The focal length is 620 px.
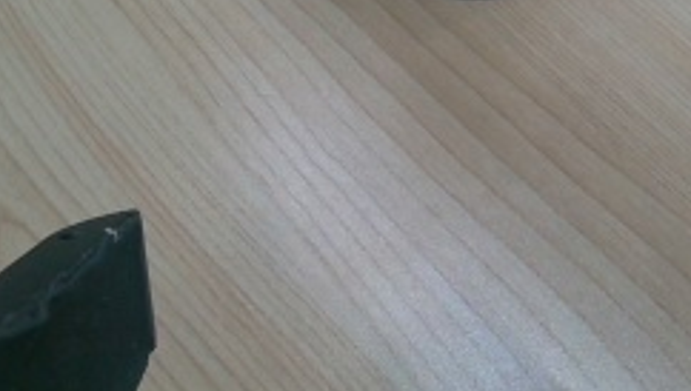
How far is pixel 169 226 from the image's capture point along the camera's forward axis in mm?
156

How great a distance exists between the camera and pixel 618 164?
160 millimetres

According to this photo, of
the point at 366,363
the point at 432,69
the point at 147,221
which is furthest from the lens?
the point at 432,69

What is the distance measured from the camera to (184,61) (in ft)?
0.60

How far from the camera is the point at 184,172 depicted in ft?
0.54

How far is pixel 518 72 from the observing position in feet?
0.58

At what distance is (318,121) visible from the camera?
6.73 inches

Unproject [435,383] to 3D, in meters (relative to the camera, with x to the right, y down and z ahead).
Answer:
(0.020, 0.041, 0.133)

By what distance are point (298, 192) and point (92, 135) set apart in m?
0.06

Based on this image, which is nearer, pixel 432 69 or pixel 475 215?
pixel 475 215

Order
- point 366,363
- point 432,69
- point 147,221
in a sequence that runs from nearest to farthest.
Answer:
point 366,363 < point 147,221 < point 432,69

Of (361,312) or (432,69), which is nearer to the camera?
(361,312)

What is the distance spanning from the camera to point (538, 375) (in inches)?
5.23

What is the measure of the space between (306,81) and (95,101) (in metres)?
0.06

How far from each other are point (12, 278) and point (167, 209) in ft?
0.28

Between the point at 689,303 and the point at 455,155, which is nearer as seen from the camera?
the point at 689,303

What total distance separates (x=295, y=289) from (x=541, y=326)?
57mm

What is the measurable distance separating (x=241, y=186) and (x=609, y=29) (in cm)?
12.1

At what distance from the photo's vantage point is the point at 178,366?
13.8 cm

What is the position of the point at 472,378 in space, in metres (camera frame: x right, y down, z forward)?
(0.028, 0.040, 0.133)

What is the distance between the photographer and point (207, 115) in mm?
174

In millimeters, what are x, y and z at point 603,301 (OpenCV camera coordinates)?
(60, 25, 141)

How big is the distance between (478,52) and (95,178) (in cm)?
11.2
